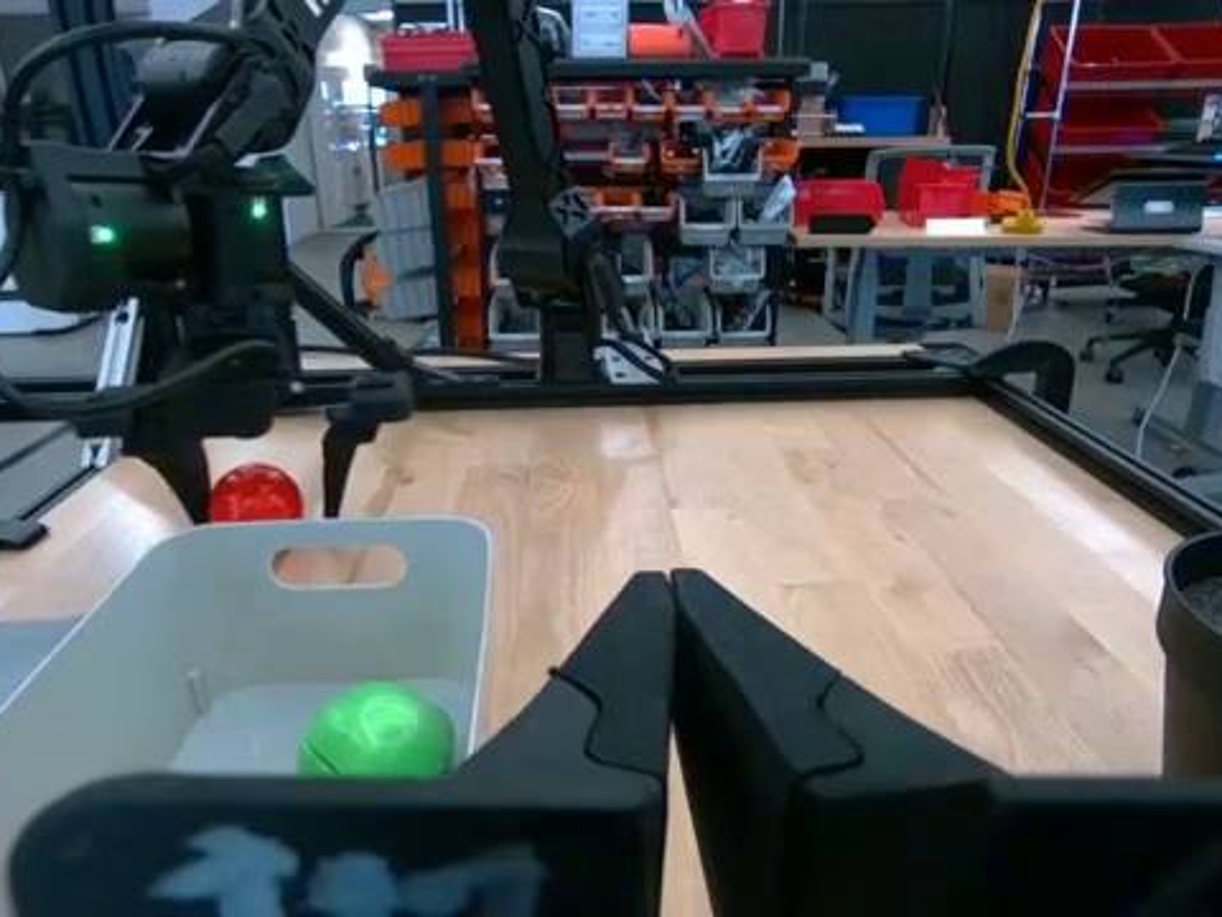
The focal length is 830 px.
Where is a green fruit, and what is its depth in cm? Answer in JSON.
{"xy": [380, 734], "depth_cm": 28.5}
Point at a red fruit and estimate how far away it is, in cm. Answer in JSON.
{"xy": [255, 492], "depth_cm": 48.0}
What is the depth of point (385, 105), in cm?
238.1
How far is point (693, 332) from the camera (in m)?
2.359
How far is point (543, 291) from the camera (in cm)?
69.3
